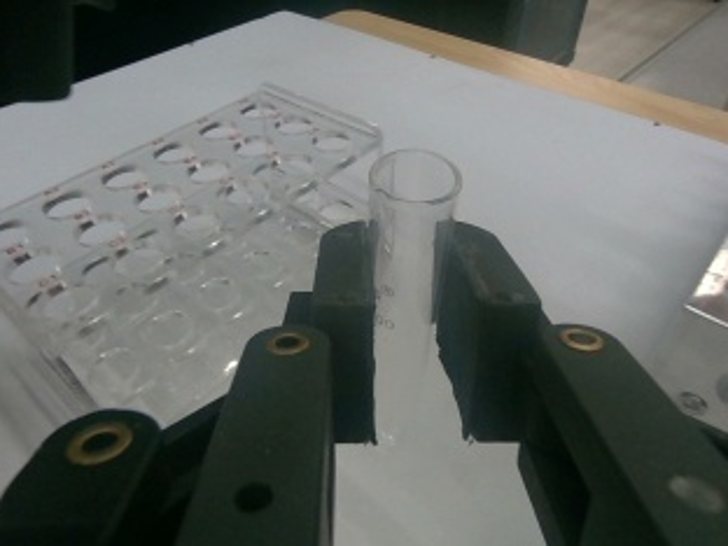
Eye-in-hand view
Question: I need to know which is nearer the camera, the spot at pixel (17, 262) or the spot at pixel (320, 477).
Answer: the spot at pixel (320, 477)

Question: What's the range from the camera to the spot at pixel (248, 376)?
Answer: 2.6 inches

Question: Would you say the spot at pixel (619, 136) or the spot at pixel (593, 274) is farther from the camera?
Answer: the spot at pixel (619, 136)

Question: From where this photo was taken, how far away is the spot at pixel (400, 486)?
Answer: 7.2 inches

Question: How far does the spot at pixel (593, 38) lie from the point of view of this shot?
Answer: 91.7 inches

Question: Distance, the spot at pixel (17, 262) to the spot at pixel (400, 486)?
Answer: 6.0 inches

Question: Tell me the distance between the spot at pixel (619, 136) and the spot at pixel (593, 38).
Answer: 93.8 inches

